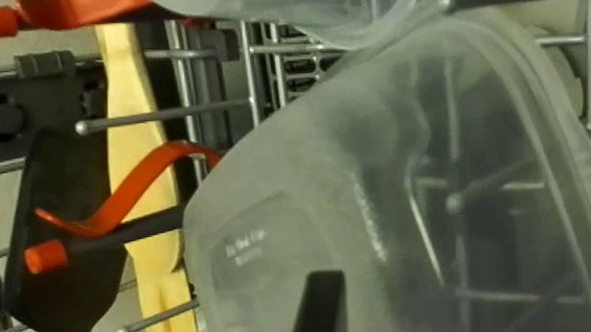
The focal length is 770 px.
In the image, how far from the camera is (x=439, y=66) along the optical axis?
0.676 ft

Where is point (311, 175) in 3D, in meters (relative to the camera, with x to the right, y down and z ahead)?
(0.005, 0.003, 0.219)

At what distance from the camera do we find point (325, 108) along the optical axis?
22.0 centimetres

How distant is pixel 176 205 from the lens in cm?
35.0

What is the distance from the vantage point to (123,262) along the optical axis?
438 millimetres

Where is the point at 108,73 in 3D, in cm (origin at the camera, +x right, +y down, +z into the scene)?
(-9.2, -4.6, 40.9)

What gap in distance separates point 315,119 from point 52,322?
238 millimetres

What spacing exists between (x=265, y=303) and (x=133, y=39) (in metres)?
0.192

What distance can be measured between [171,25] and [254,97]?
63mm

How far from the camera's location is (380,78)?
8.50 inches

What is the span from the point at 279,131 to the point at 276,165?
1.0cm

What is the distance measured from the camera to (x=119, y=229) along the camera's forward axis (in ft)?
1.084

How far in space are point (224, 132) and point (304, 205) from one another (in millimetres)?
155

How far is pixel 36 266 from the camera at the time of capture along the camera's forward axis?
30.9cm

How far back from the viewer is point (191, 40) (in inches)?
14.72

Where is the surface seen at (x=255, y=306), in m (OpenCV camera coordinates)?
(-0.013, 0.046, 0.254)

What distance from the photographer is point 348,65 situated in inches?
9.13

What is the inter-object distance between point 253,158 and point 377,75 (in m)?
0.050
